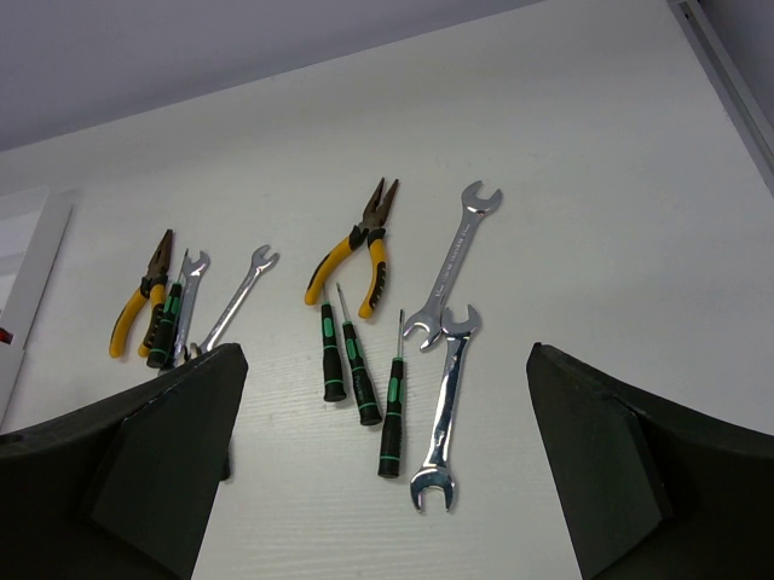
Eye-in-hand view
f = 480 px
How far does the large silver wrench near (477, 208) sit from the gripper fingertips in centimeters? No need to be exact. Just the number.
=> 34
How far does the yellow-and-black long-nose pliers near (369, 228) sit from the gripper fingertips in centimeters? No need to be exact. Just the number.
=> 34
How far does the slim screwdriver near (331, 361) sit from the gripper fingertips in centimeters? No need to be exact. Just the number.
=> 27
How far does the small screwdriver near (360, 381) sit from the gripper fingertips in centimeters? No need to be exact. Just the number.
=> 26
